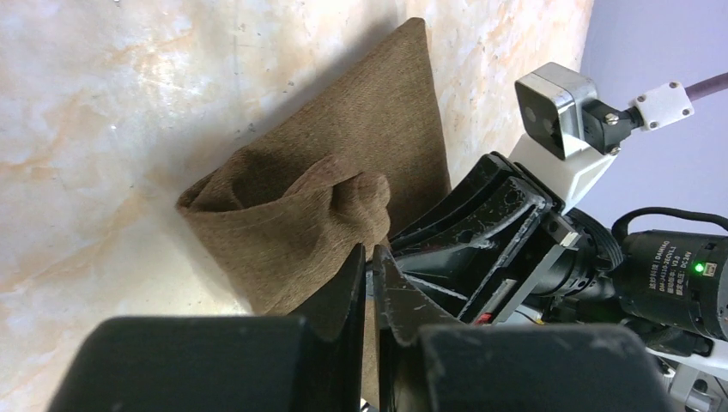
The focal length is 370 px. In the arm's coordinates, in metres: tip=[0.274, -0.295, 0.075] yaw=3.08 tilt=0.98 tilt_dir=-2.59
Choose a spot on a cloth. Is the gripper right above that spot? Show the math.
Cloth: pixel (337, 179)
Spot straight below the gripper: (277, 216)
Error right in the image ≈ 0.000 m
Error up in the image ≈ 0.028 m
Image right, in the arm's axes = (cos(yaw), sin(yaw)) = (cos(3.08), sin(3.08)) = (-0.998, 0.062)
Image up, in the arm's axes = (-sin(yaw), cos(yaw)) = (-0.062, -0.998)
Move = error right × image right + error up × image up = 0.000 × (-0.998, 0.062) + 0.028 × (-0.062, -0.998) = (-0.002, -0.028) m
Target = tip + move = (0.274, -0.295) + (-0.002, -0.028) = (0.272, -0.323) m
Distance to move = √((-0.002)² + (-0.028)²) = 0.028 m
Lined up (within 0.02 m)? 0.028 ≥ 0.02, so no
